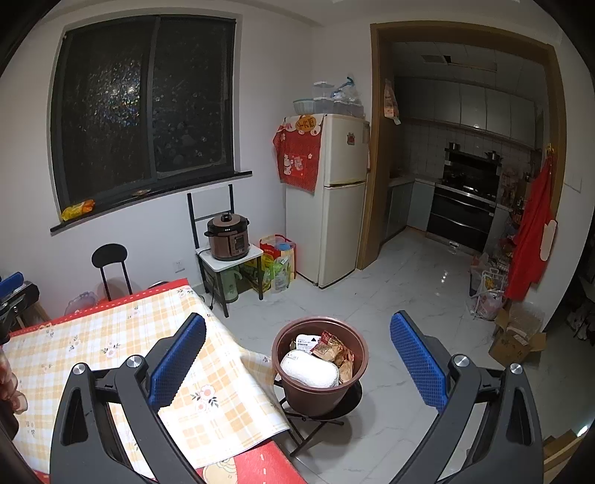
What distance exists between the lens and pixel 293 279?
2.018m

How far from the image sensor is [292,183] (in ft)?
5.740

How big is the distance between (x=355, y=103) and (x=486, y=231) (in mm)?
2293

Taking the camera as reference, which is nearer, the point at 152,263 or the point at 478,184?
the point at 152,263

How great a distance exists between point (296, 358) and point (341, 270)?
1.477 m

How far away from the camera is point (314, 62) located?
167.6cm

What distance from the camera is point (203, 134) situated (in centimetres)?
150.0

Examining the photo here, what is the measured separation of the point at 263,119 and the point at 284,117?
21.6 centimetres

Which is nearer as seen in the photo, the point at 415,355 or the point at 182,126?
the point at 415,355

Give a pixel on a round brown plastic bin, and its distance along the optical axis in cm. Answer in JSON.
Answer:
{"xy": [320, 391], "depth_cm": 44.6}

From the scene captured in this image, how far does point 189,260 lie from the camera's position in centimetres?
164.5

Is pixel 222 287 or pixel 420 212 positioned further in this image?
pixel 420 212

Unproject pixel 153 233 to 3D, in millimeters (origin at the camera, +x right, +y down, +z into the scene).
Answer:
(-986, -98, 1367)

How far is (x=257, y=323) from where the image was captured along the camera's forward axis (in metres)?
1.546

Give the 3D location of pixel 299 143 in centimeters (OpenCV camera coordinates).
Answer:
(2.7, -76.6, 155.7)

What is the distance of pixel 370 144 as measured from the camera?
64.65 inches

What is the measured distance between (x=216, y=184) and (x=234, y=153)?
31.3 cm

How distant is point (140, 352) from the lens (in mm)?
462

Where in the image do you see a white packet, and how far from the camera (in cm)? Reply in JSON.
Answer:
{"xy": [309, 371], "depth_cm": 52.3}
